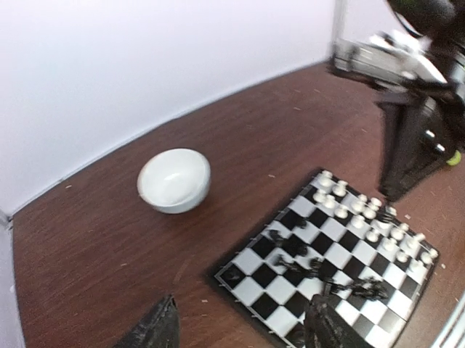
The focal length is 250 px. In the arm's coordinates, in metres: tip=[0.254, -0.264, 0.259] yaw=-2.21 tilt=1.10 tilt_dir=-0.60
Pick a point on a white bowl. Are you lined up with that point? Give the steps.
White bowl: at (173, 181)
Going straight down, the gripper lands at: (253, 335)
Offset right in the picture ≈ -0.141 m
Offset up in the picture ≈ 0.255 m
Picture right, in the arm's axes = (cos(yaw), sin(yaw)) = (cos(-2.21), sin(-2.21)) = (-0.597, -0.803)
Picture up, in the arm's axes = (-sin(yaw), cos(yaw)) = (0.803, -0.597)
Move = offset right × picture right + offset up × picture up = -0.141 × (-0.597, -0.803) + 0.255 × (0.803, -0.597) = (0.289, -0.039) m
New position = tip + move = (0.254, -0.264) + (0.289, -0.039) = (0.543, -0.303) m
Length of the move = √(0.289² + (-0.039)²) = 0.292 m
Lined up (within 0.02 m)? 0.292 ≥ 0.02, so no
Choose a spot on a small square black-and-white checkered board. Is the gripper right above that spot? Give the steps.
Small square black-and-white checkered board: at (272, 293)
Going straight down, the gripper lands at: (253, 335)
Offset right in the picture ≈ 0.025 m
Offset up in the picture ≈ 0.058 m
Picture right, in the arm's axes = (cos(yaw), sin(yaw)) = (cos(-2.21), sin(-2.21)) = (-0.597, -0.803)
Picture up, in the arm's axes = (-sin(yaw), cos(yaw)) = (0.803, -0.597)
Move = offset right × picture right + offset up × picture up = 0.025 × (-0.597, -0.803) + 0.058 × (0.803, -0.597) = (0.032, -0.055) m
New position = tip + move = (0.254, -0.264) + (0.032, -0.055) = (0.286, -0.319) m
Length of the move = √(0.032² + (-0.055)²) = 0.064 m
Lined up (within 0.02 m)? 0.064 ≥ 0.02, so no
